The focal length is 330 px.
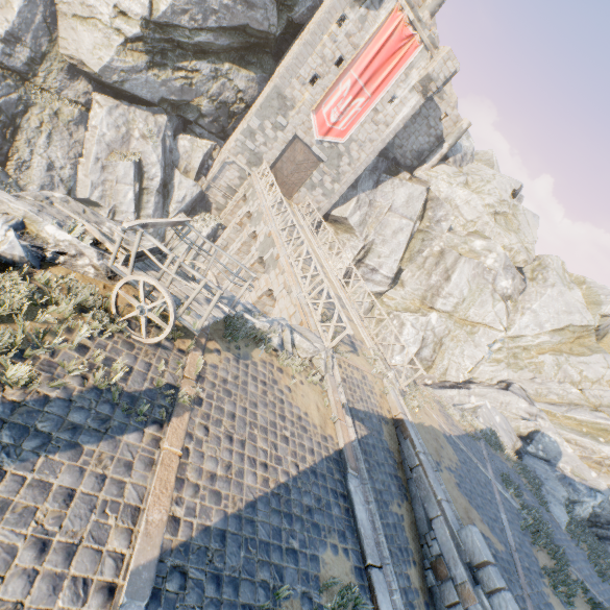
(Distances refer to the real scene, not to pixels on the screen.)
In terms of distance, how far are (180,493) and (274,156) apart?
77.7 feet

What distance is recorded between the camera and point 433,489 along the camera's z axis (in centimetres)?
944

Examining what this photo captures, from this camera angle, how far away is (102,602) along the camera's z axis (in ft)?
10.9

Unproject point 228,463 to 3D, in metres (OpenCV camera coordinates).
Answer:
(-1.23, 2.56, 5.46)

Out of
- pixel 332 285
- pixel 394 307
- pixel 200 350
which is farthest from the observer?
pixel 394 307

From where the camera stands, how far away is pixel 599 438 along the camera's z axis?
2073 cm

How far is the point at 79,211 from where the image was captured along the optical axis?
6.93m

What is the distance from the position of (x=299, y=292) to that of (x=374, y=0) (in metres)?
19.8

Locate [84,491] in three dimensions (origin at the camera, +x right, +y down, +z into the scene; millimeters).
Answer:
(-2517, 2132, 3862)

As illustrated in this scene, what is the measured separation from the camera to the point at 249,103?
910 inches

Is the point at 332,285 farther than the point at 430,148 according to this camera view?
No

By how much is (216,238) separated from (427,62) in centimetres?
1918

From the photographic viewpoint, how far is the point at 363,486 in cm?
743

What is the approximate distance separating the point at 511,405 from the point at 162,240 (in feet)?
86.2

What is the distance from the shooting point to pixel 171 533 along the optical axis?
13.7 feet

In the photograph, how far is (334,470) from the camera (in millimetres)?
7146

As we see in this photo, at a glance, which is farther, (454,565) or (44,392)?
(454,565)

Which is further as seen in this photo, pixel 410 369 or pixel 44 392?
pixel 410 369

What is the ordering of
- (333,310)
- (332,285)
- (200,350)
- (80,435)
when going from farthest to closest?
(332,285) → (333,310) → (200,350) → (80,435)

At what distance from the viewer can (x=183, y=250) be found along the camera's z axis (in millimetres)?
23263

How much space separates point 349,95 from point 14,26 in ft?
61.0

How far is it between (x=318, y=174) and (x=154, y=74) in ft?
39.9

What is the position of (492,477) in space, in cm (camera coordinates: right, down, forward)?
(765, 700, 1371)
